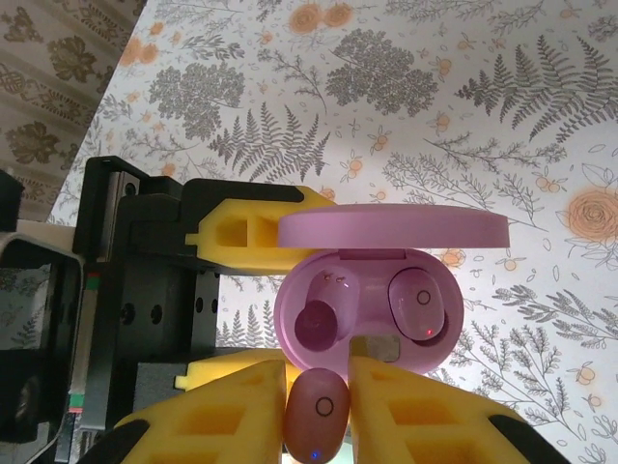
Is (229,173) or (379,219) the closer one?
(379,219)

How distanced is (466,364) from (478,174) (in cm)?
17.1

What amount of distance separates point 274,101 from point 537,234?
0.309 metres

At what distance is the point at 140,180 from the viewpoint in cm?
13.8

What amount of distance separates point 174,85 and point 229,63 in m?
0.087

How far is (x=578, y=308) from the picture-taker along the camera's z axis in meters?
0.303

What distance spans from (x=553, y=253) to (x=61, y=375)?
1.139 feet

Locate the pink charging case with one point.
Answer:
(352, 354)

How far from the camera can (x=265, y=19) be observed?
46.9 cm

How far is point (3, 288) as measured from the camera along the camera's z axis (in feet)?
0.328

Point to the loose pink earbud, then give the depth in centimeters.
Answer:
(323, 419), 8.3 centimeters

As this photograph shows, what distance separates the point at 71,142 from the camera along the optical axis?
618 millimetres

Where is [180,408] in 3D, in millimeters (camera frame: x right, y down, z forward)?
(-24, 32, 68)

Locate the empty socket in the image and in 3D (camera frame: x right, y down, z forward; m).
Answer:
[315, 328], at (0.001, 0.029, 0.112)

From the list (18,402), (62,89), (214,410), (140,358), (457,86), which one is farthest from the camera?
(62,89)

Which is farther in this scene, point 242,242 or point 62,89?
point 62,89

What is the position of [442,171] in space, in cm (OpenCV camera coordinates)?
(12.5, -5.7, 36.0)

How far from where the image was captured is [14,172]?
22.22 inches

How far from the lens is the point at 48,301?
4.37 inches

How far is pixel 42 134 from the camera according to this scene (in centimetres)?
57.6
